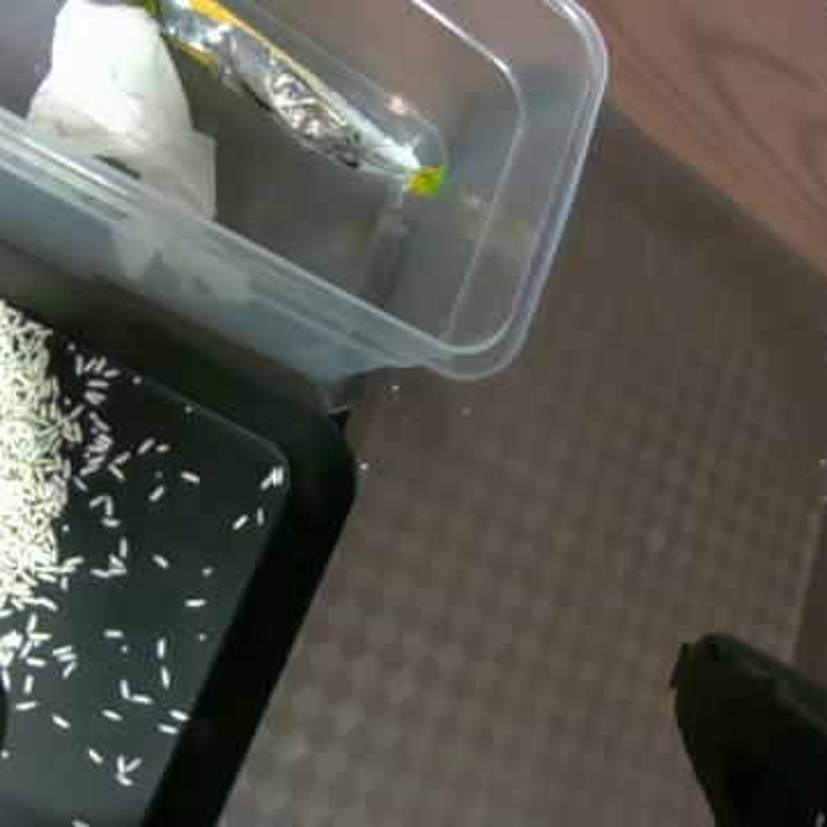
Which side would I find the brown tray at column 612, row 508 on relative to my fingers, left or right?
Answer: Right
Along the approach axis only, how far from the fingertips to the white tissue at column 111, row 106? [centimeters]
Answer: 19.9 centimeters
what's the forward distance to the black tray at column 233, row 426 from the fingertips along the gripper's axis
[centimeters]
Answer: 18.2 centimeters
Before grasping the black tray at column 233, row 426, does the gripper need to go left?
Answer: Yes
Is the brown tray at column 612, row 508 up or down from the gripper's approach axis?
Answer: Down
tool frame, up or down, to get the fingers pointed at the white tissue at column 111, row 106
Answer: Up
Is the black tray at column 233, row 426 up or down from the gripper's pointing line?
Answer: Down
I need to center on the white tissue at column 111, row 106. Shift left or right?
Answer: Left
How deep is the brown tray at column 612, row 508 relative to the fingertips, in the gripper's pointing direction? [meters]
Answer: 0.229 meters
